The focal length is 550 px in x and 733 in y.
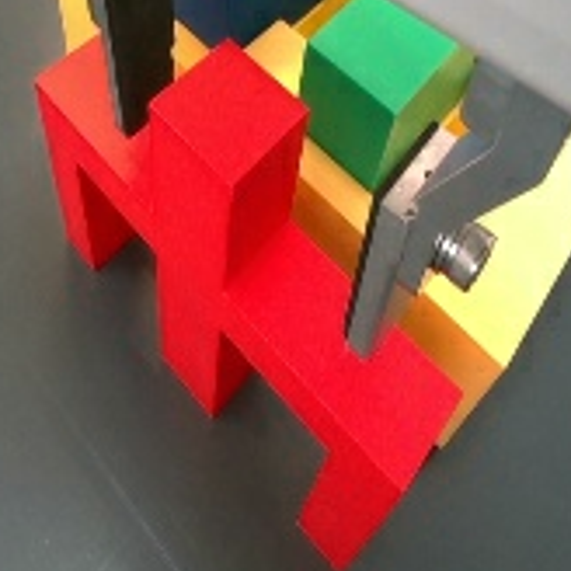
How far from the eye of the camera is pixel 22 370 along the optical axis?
20.5cm

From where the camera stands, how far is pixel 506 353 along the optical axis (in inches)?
6.94

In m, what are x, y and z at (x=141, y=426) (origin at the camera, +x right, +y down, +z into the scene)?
(-0.056, 0.041, 0.203)

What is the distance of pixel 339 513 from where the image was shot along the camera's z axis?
0.168 metres

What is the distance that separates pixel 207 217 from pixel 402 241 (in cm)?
5.1

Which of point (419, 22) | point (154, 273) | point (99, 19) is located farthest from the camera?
point (154, 273)

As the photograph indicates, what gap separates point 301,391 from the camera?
150 mm

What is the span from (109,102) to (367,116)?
0.284ft

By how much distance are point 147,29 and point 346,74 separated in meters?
0.065

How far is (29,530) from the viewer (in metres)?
0.179

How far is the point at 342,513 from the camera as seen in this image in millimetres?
167

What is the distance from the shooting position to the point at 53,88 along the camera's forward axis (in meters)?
0.181

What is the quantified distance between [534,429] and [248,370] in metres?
0.117

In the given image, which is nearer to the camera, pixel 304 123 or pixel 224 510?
pixel 304 123

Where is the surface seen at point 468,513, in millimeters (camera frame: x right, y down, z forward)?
(68, 64, 210)

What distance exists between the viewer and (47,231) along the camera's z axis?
23.5 centimetres

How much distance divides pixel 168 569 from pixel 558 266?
15.4 centimetres

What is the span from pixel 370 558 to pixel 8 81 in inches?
9.66

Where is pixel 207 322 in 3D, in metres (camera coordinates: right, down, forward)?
(-0.025, 0.009, 0.172)

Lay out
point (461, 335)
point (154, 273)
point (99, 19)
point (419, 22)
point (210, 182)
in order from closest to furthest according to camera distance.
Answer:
point (210, 182), point (99, 19), point (461, 335), point (419, 22), point (154, 273)

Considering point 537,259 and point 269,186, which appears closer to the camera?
point 269,186

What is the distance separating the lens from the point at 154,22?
0.165 metres

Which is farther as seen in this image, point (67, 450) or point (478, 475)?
point (478, 475)
